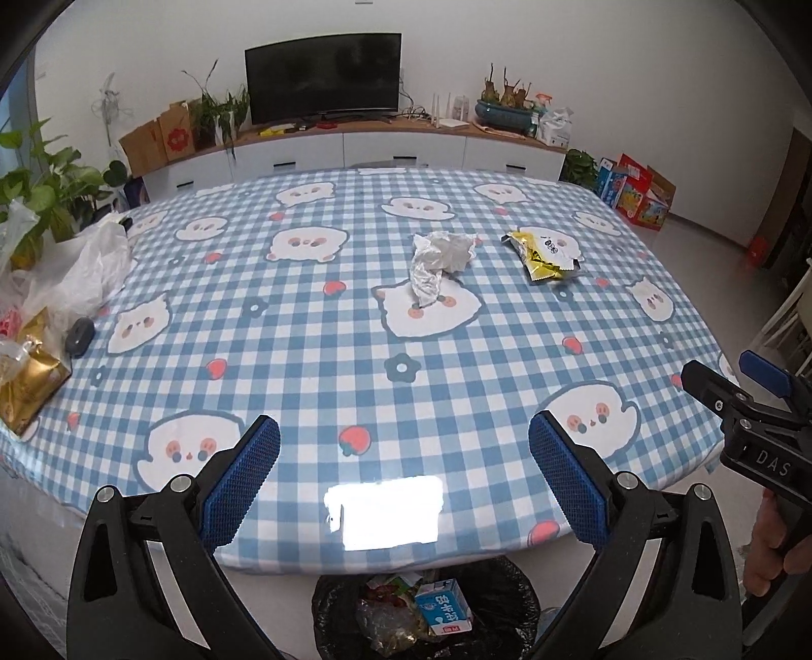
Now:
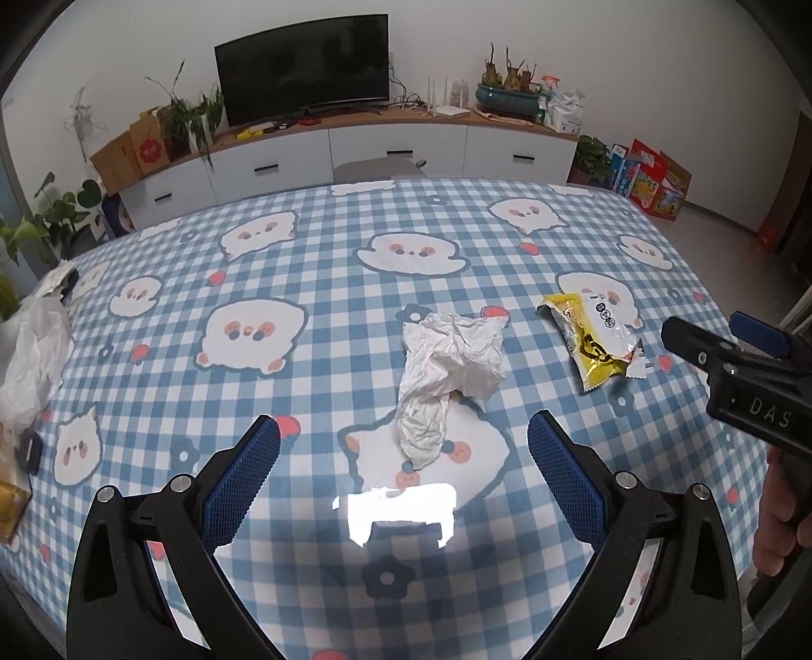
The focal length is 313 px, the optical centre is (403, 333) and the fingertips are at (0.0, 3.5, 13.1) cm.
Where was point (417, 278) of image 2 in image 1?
[422, 221]
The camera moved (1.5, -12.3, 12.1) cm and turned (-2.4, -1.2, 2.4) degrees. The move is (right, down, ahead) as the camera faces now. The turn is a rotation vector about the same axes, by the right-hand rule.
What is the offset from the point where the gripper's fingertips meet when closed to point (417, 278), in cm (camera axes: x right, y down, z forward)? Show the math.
In image 1: (422, 221)
Lens distortion: too large to triangulate
Depth by eye: about 28.4 cm
Right of the camera = (x - centre x) * depth / focal length = (417 - 403) * 28.4 / 313 = 1.3 cm
Down from the camera = (y - centre y) * depth / focal length = (278 - 333) * 28.4 / 313 = -5.0 cm
From the fingertips = (right, down, depth) - fingertips = (1.3, -5.0, 28.4) - (0.0, 3.5, 13.1) = (1.3, -8.5, 15.3) cm
Would closing now pinch that exact spot? no
